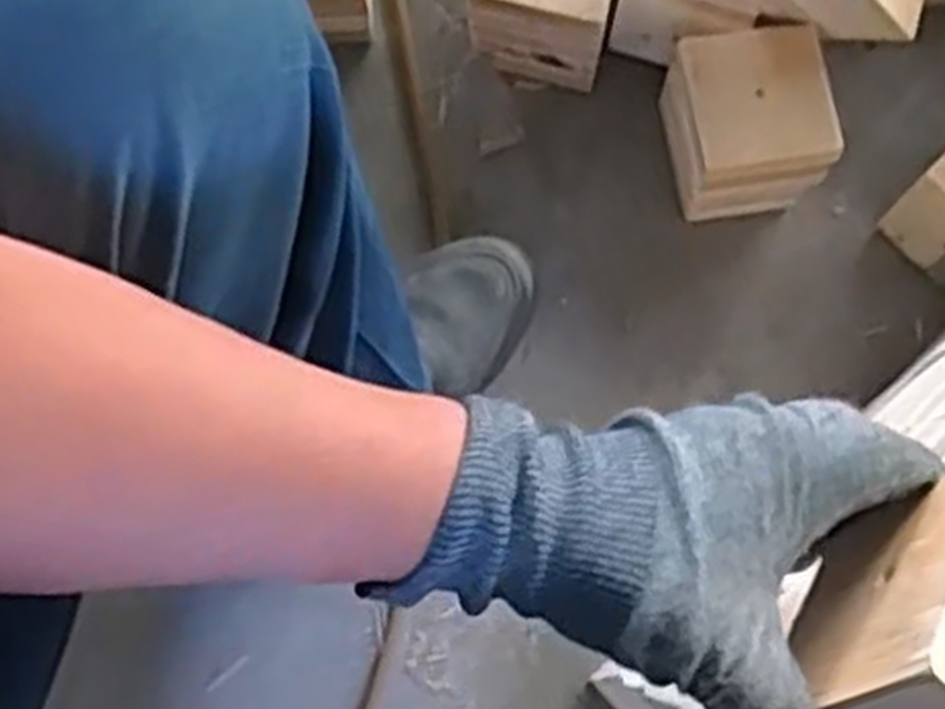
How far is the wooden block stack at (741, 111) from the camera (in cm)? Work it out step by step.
Opposite edges: (731, 32), (769, 212)
Real size ≈ 12.6 cm
Size in the image = √((769 − 731)² + (212 − 32)²) = 184 px
Focal length ≈ 1260 px
Depth = focal length × real size ÷ size in the image = 1260 × 12.6 ÷ 184 = 86.3 cm
